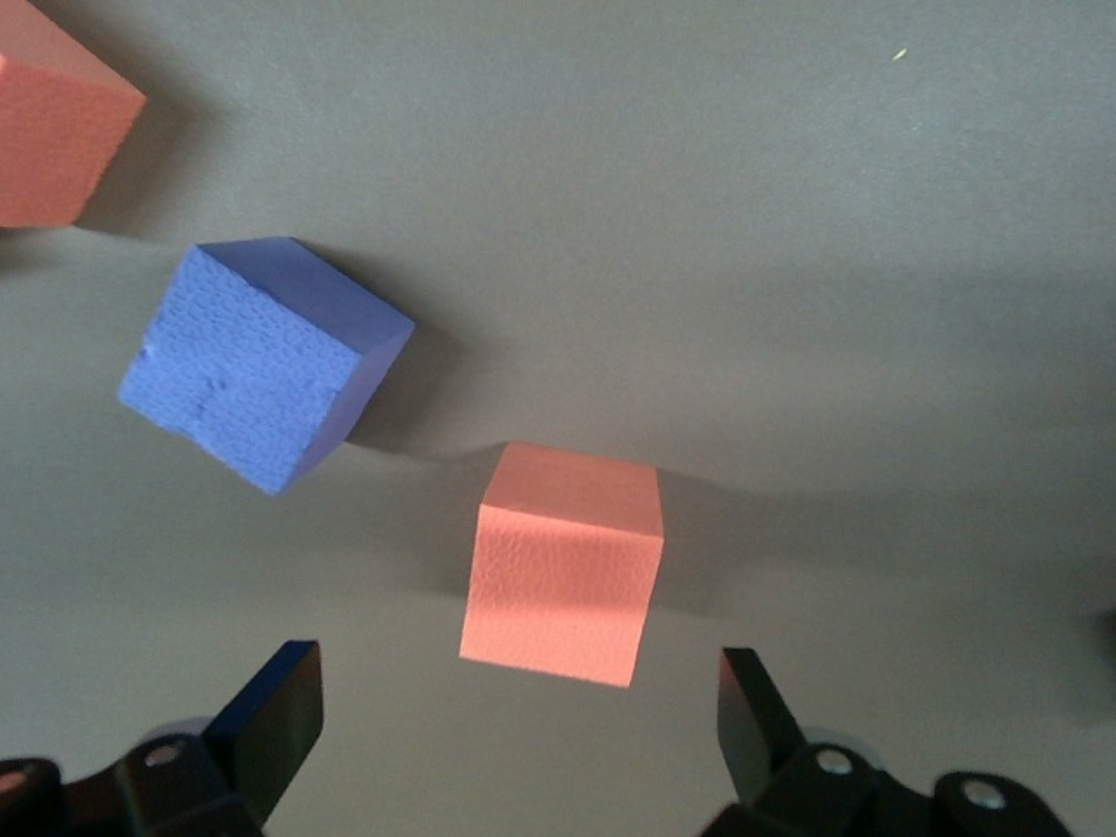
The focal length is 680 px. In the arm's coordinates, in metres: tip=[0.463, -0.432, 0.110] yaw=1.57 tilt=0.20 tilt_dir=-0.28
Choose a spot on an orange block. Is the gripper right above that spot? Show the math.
Orange block: at (567, 550)
Going straight down, the gripper lands at: (540, 573)
Error right in the image ≈ 0.009 m
Error up in the image ≈ 0.008 m
Image right, in the arm's axes = (cos(yaw), sin(yaw)) = (cos(1.57), sin(1.57)) = (0.001, 1.000)
Image up, in the arm's axes = (-sin(yaw), cos(yaw)) = (-1.000, 0.001)
Move = error right × image right + error up × image up = 0.009 × (0.001, 1.000) + 0.008 × (-1.000, 0.001) = (-0.008, 0.009) m
Goal = tip + move = (0.463, -0.432) + (-0.008, 0.009) = (0.455, -0.423) m
Length of the move = √((-0.008)² + 0.009²) = 0.012 m
Lined up (within 0.02 m)? 0.012 < 0.02, so yes
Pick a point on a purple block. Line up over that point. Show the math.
Purple block: at (265, 356)
Going straight down, the gripper lands at: (540, 573)
Error right in the image ≈ -0.081 m
Error up in the image ≈ 0.070 m
Image right, in the arm's axes = (cos(yaw), sin(yaw)) = (cos(1.57), sin(1.57)) = (0.001, 1.000)
Image up, in the arm's axes = (-sin(yaw), cos(yaw)) = (-1.000, 0.001)
Move = error right × image right + error up × image up = -0.081 × (0.001, 1.000) + 0.070 × (-1.000, 0.001) = (-0.070, -0.081) m
Goal = tip + move = (0.463, -0.432) + (-0.070, -0.081) = (0.393, -0.513) m
Length of the move = √((-0.070)² + (-0.081)²) = 0.107 m
Lined up to begin with (within 0.02 m)? 0.107 ≥ 0.02, so no
